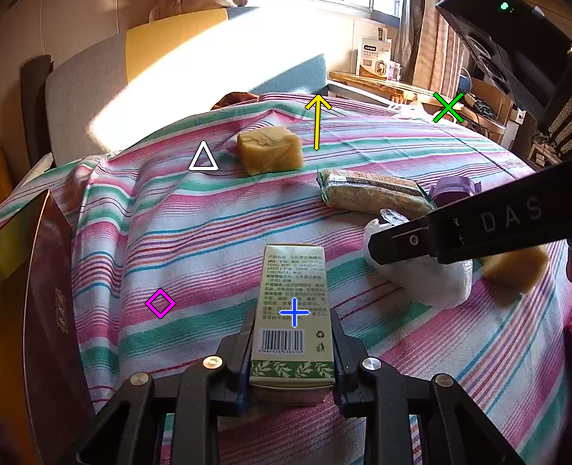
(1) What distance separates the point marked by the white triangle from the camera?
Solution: 28.2 centimetres.
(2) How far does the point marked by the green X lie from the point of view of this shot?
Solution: 85.5 centimetres.
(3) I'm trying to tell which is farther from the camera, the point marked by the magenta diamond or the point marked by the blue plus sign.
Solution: The point marked by the magenta diamond.
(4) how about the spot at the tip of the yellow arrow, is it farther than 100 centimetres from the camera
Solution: Nope.
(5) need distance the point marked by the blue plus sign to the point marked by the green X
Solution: 124.3 centimetres.
